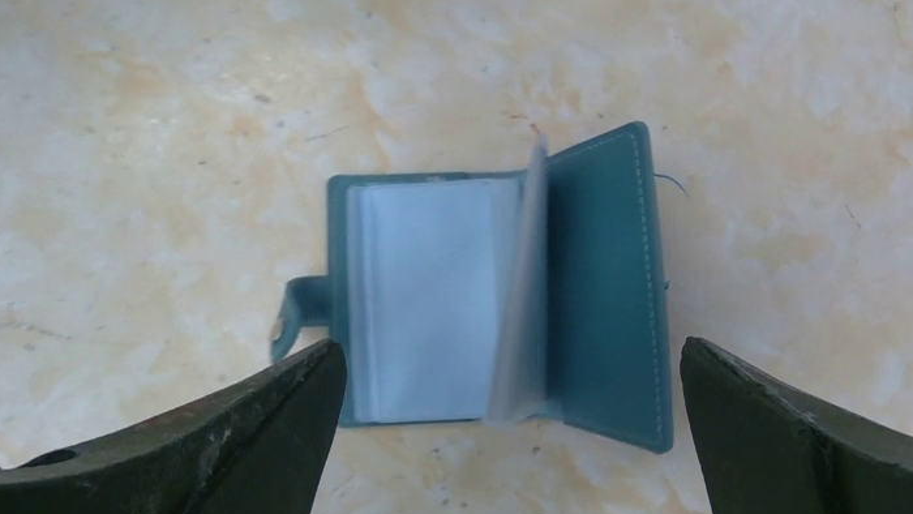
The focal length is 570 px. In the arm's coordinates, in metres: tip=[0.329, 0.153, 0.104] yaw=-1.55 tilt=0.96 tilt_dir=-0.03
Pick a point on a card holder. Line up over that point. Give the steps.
Card holder: at (487, 299)
Going straight down, the gripper lands at: (498, 342)
Gap right in the image: about -0.005 m
Gap up in the image: about 0.018 m
Image right, in the arm's axes = (cos(yaw), sin(yaw)) = (cos(-1.55), sin(-1.55)) = (0.021, -1.000)
Image up, in the arm's axes = (-sin(yaw), cos(yaw)) = (1.000, 0.021)
Move = gap right * image right + gap up * image up = -0.005 * (0.021, -1.000) + 0.018 * (1.000, 0.021) = (0.018, 0.005) m
New position = tip + move = (0.329, 0.153) + (0.018, 0.005) = (0.347, 0.158) m
Distance to move = sqrt(0.018^2 + 0.005^2) = 0.019 m
Already lined up (within 0.02 m)? 0.019 < 0.02, so yes
